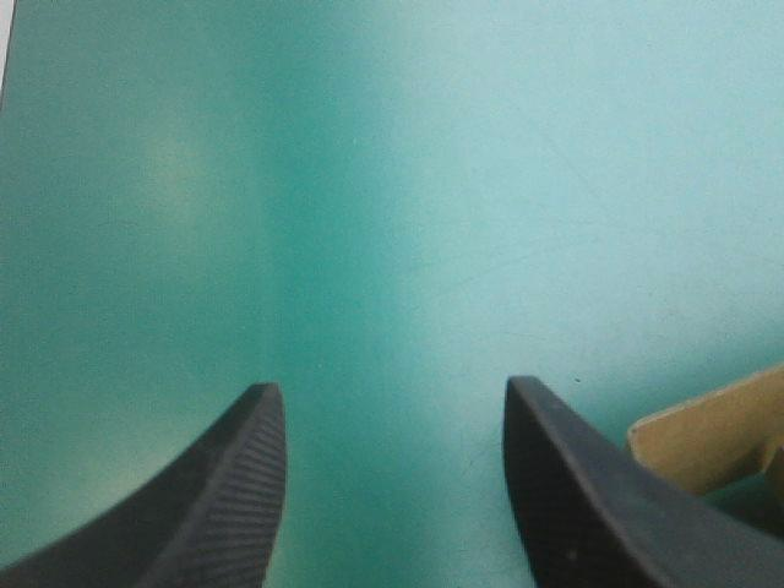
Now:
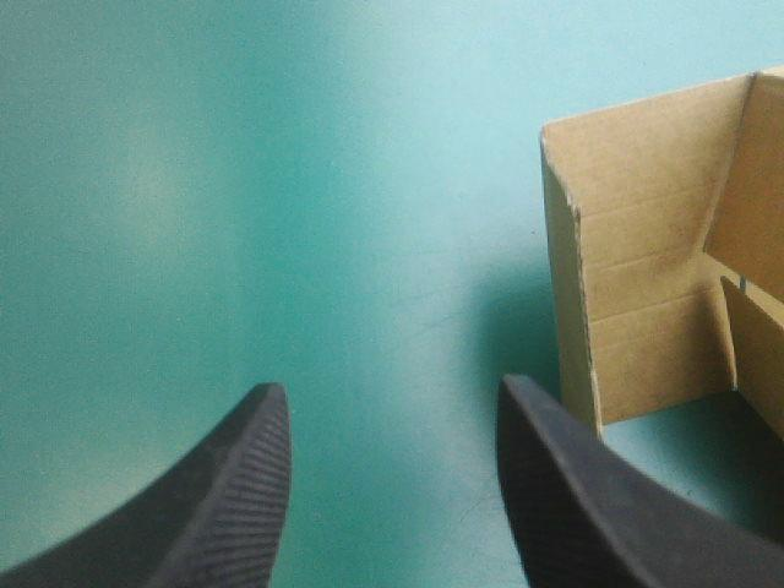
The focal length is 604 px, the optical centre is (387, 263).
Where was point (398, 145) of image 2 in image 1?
[417, 124]
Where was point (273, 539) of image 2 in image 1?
on the gripper
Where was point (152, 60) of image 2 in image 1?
[187, 48]
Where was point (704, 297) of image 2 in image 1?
moved
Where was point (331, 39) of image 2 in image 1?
[353, 25]
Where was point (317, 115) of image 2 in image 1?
[341, 97]
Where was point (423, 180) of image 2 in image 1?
[440, 157]
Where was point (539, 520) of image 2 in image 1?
on the gripper
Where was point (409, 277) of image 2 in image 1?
[427, 247]
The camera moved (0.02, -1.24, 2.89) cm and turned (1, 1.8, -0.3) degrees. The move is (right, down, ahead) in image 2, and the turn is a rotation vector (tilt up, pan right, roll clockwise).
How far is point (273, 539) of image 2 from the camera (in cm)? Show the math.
Match in image 1: it moves with the camera, so can't triangulate
Estimated depth ~ 10.6 cm
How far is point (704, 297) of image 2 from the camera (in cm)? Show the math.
Match in image 1: it moved, so can't triangulate
Estimated depth ~ 33.0 cm
